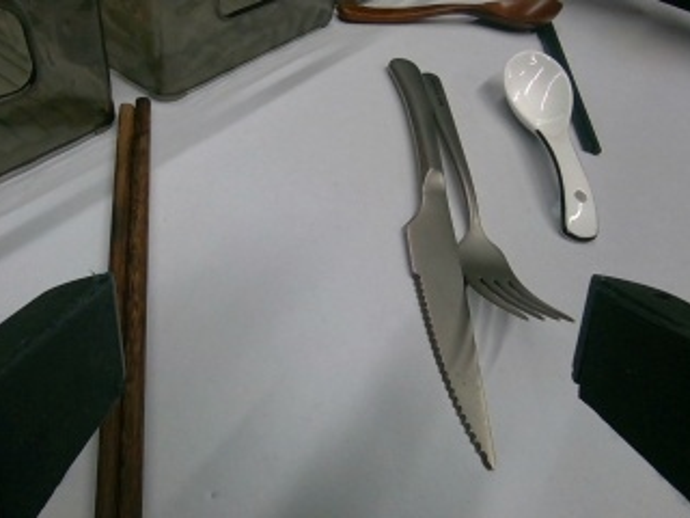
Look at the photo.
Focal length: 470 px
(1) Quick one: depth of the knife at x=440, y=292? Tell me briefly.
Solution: Roughly 7.1 inches from the viewpoint.
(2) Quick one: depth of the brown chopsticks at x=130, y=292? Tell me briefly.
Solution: Roughly 6.0 inches from the viewpoint.
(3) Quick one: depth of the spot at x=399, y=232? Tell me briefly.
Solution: Roughly 7.9 inches from the viewpoint.
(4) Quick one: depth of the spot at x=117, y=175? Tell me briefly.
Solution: Roughly 7.1 inches from the viewpoint.
